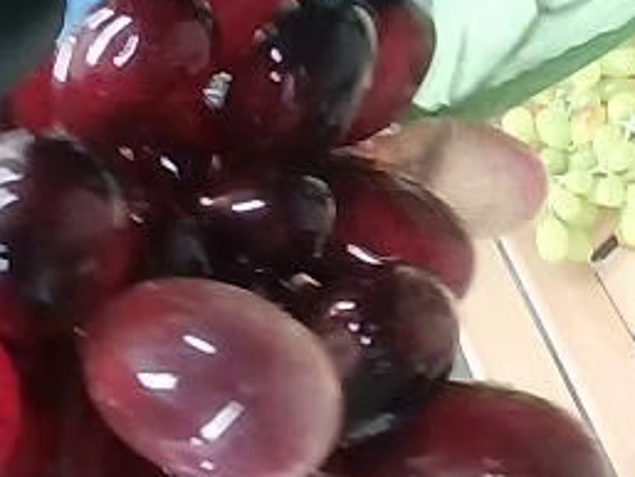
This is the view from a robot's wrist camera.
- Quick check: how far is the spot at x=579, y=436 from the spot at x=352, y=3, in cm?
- approximately 7.2 cm
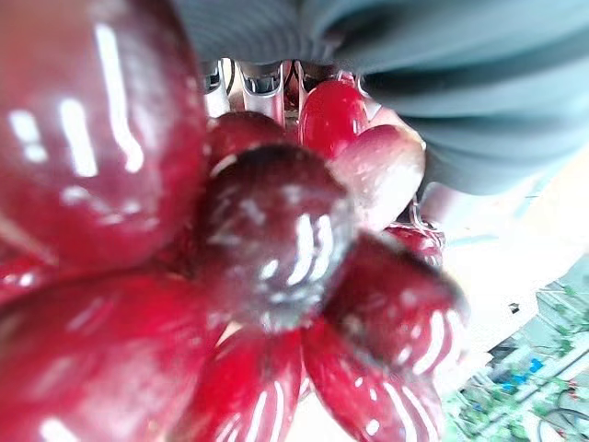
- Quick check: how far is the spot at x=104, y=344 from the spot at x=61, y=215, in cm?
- approximately 2.9 cm
